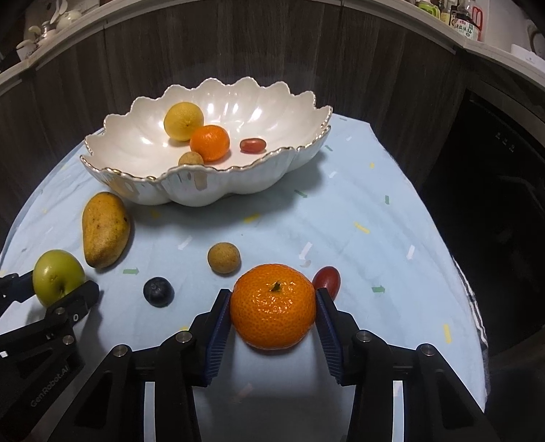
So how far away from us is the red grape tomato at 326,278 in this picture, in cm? 13.6 cm from the camera.
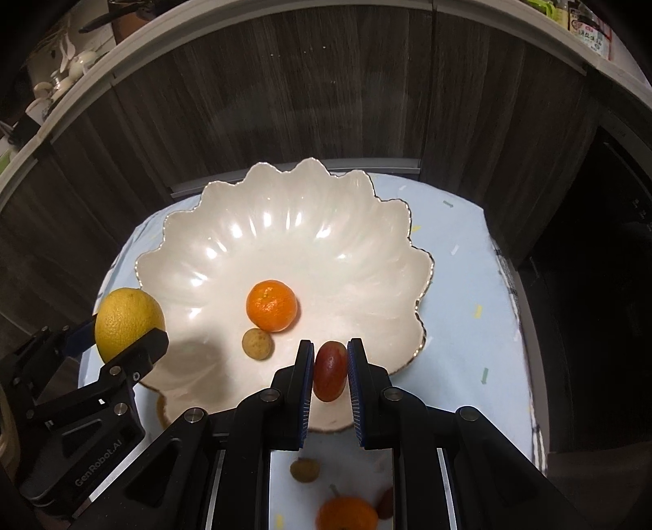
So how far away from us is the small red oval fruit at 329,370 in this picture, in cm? 11.0 cm from the camera.
